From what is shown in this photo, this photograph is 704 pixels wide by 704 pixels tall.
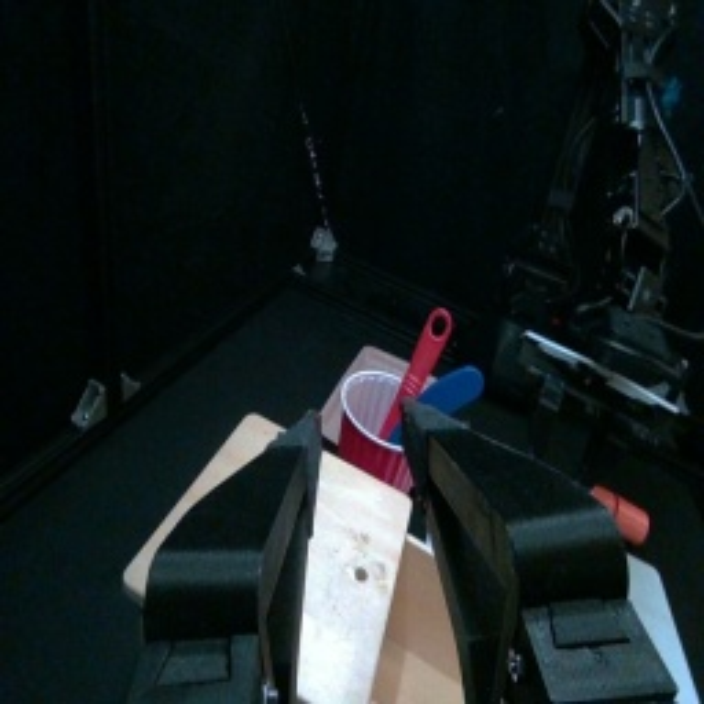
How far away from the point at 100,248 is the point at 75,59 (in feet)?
0.448

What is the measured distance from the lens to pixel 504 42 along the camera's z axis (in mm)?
822

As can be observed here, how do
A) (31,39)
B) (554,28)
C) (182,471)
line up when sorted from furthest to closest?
(554,28) → (182,471) → (31,39)

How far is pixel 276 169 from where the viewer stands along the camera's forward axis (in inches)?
30.45

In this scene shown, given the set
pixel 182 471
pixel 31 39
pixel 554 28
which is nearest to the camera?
pixel 31 39

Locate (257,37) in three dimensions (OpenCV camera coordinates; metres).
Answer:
(-0.139, -0.349, 0.627)

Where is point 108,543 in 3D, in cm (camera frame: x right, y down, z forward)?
(-24.4, 14.3, 42.7)

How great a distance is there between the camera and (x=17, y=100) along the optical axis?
0.358m

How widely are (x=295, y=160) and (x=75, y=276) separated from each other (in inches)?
18.60

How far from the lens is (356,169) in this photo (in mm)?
996

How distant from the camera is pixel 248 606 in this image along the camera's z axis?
0.204ft

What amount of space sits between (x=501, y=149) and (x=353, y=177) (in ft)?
1.081

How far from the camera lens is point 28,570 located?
1.287 feet

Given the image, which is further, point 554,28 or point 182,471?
point 554,28

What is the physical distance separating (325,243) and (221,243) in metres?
0.354

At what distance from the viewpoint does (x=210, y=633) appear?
0.204ft

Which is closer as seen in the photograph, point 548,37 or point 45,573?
point 45,573

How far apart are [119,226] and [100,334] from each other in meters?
0.095

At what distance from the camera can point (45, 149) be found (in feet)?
1.276

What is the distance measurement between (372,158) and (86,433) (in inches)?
28.47

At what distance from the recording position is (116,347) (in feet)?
1.684

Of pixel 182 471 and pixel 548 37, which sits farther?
pixel 548 37

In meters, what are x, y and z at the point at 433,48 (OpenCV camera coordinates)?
(0.165, -0.465, 0.868)
